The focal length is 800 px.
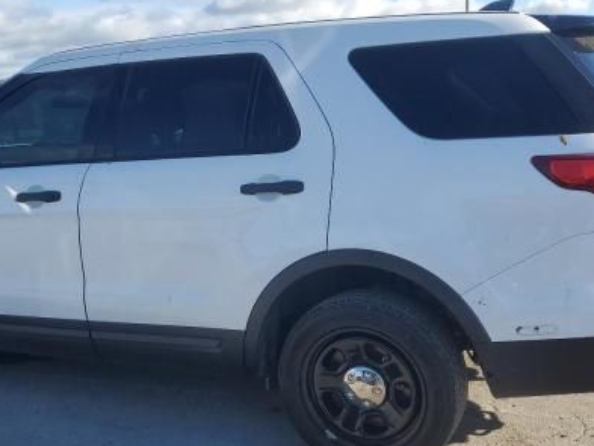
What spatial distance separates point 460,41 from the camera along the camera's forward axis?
342cm

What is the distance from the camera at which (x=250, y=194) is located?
359cm

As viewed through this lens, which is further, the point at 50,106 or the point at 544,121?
the point at 50,106

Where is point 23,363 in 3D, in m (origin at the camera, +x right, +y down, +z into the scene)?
(-1.80, 0.92, 5.13)

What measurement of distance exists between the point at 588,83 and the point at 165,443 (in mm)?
2525

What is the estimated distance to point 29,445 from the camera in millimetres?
3938

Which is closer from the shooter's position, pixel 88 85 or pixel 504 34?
pixel 504 34

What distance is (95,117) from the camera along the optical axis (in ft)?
13.3

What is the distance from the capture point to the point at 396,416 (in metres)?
3.50

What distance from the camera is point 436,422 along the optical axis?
11.2ft

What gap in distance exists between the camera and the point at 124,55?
411 cm

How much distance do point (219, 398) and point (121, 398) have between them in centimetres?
57

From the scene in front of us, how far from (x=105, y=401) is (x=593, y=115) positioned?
294cm

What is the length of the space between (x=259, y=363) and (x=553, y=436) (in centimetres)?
150

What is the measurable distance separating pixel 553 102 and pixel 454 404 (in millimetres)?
1284

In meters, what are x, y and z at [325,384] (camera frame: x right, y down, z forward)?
(0.13, 0.73, 3.59)

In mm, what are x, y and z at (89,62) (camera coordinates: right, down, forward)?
(-1077, -832, 4167)

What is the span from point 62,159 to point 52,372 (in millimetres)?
1583

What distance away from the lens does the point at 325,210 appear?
11.4 feet

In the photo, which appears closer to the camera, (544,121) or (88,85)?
(544,121)

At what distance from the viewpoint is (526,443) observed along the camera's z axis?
3.88 m
